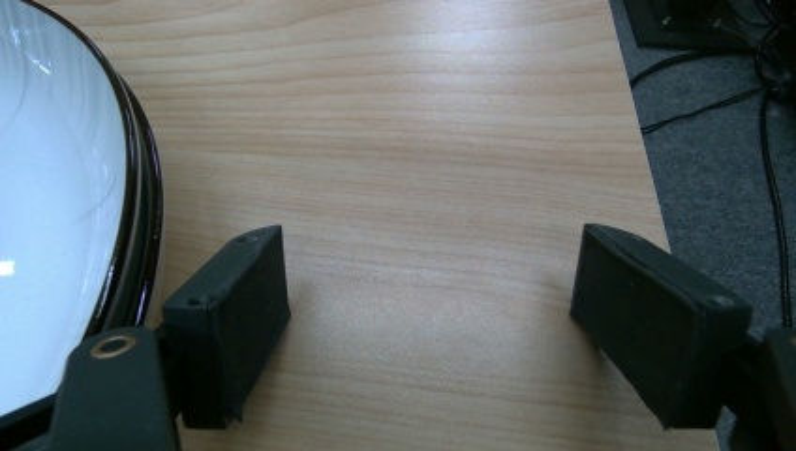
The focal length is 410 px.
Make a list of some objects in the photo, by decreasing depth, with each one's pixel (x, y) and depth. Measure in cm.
black cable: [693, 55], 115.4 cm
black metal base: [716, 29], 115.2 cm
black cable: [761, 53], 112.3 cm
black cable: [774, 194], 92.5 cm
white plate: [62, 136], 11.9 cm

